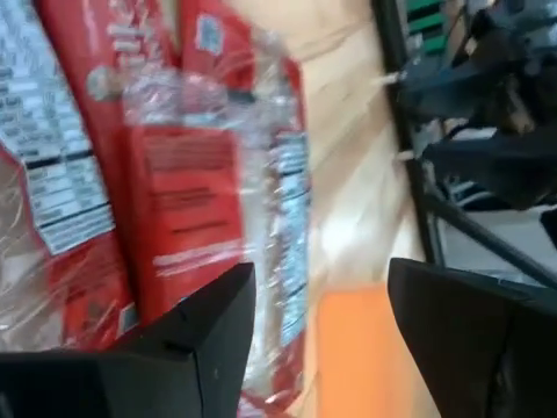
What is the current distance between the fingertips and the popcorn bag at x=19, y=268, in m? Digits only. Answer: 0.088
